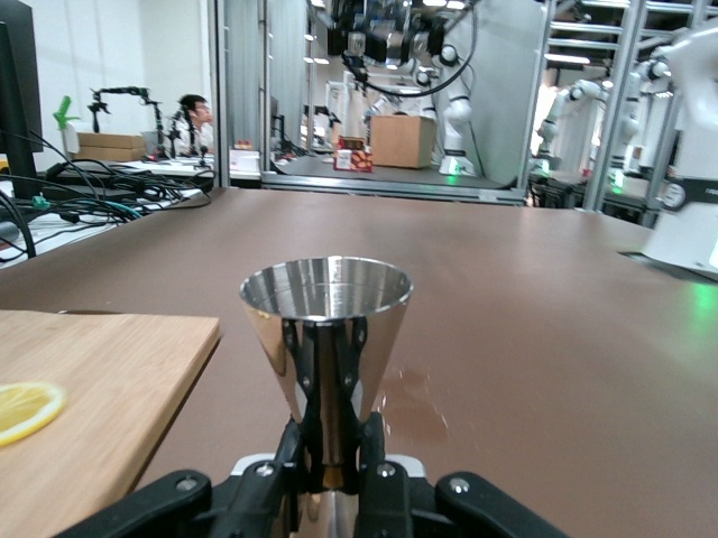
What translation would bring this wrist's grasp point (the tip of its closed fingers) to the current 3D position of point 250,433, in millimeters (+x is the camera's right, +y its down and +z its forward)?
(-58, 35, 101)

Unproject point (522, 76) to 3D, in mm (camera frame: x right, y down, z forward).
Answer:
(767, -947, 2074)

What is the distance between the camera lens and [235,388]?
1.013ft

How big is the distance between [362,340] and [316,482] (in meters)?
0.059

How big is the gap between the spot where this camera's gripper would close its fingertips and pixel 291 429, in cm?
2.5

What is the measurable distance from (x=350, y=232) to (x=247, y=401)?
0.581 m

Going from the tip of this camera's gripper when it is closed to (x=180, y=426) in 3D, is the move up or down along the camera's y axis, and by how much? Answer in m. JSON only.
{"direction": "down", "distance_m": 0.032}

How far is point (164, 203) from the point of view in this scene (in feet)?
3.457

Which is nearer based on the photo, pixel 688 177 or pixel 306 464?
pixel 306 464

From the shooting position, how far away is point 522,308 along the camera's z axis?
50.4cm

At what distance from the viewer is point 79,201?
809 millimetres

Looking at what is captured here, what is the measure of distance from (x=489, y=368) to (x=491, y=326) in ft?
0.302

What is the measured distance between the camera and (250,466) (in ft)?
0.390

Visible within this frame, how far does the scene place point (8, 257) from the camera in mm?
558

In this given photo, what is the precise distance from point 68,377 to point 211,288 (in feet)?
0.751

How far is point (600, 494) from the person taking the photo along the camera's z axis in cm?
23.4

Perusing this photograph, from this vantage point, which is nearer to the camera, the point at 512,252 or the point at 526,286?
the point at 526,286

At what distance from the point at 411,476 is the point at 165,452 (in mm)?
174

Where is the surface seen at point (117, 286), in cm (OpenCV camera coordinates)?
(-27.7, 1.4, 48.8)

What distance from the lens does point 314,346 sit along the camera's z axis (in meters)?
0.101

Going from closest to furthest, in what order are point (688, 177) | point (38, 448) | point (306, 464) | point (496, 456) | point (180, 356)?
point (306, 464)
point (38, 448)
point (496, 456)
point (180, 356)
point (688, 177)

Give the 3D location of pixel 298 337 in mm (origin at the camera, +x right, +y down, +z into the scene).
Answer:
(-15, 15, 100)

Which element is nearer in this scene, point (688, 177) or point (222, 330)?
point (222, 330)

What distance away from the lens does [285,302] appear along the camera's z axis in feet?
0.427

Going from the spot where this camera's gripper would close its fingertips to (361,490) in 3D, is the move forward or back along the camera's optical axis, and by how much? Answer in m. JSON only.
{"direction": "back", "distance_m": 0.054}

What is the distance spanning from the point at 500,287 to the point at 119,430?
1.538ft

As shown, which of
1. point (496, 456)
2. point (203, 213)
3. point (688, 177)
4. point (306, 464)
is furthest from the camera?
point (203, 213)
